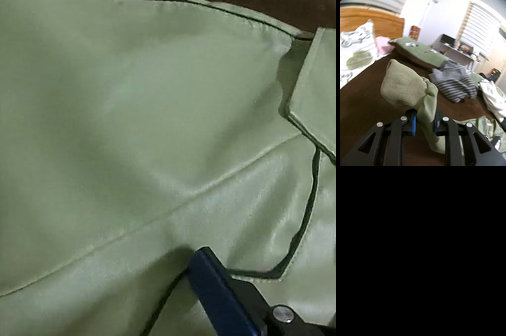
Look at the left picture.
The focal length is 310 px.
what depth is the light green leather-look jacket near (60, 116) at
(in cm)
11.4 cm
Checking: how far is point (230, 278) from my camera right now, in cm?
9.5 cm
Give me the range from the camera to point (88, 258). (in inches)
4.0 in
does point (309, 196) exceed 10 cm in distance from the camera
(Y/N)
Y
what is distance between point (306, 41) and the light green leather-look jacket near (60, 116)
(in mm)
191 mm
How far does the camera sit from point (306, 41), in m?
0.201 m
